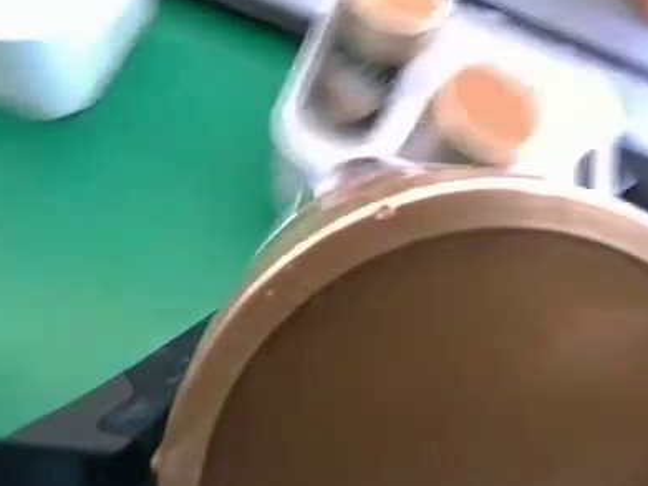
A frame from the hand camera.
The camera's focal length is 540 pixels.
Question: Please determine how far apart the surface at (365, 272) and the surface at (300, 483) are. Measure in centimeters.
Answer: 2.7cm.

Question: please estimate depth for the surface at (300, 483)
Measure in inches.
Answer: 2.6in.

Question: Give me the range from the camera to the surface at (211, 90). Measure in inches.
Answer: 15.2in.

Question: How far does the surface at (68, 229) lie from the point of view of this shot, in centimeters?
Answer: 33.4cm.

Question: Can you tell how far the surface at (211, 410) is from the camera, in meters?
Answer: 0.062m.

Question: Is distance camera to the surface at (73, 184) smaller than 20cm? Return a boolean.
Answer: False

